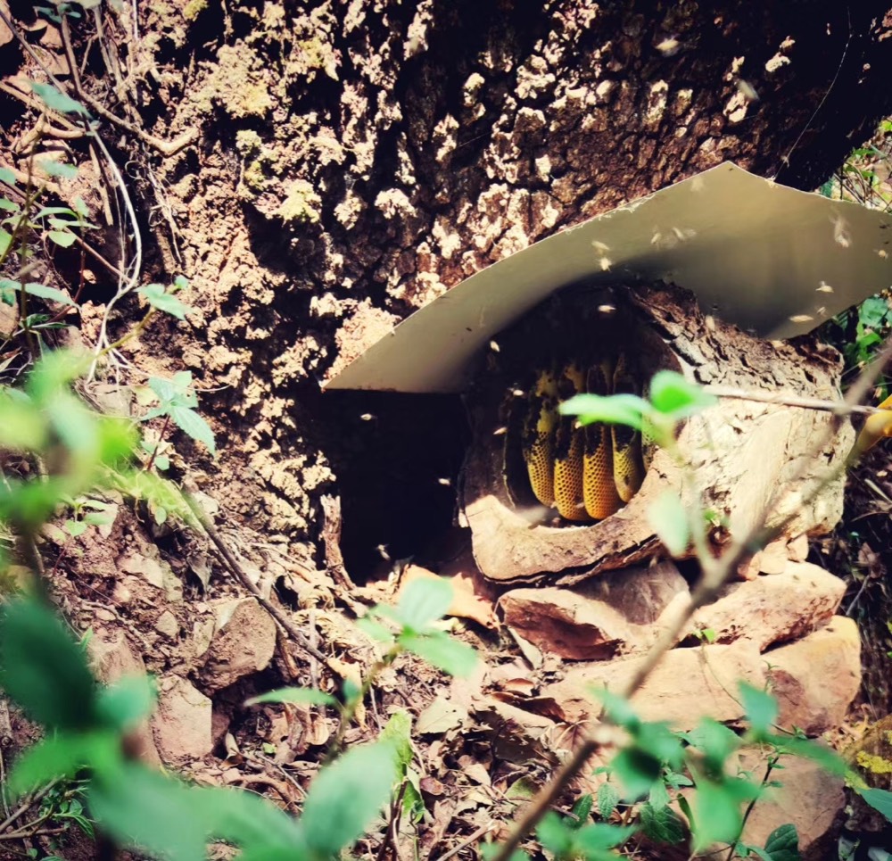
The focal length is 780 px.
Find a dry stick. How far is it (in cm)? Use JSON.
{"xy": [251, 583], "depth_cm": 77.9}
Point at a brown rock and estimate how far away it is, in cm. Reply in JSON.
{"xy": [668, 685], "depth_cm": 83.5}
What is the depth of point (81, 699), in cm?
29.2
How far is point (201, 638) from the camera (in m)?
0.716
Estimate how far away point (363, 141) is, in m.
0.889
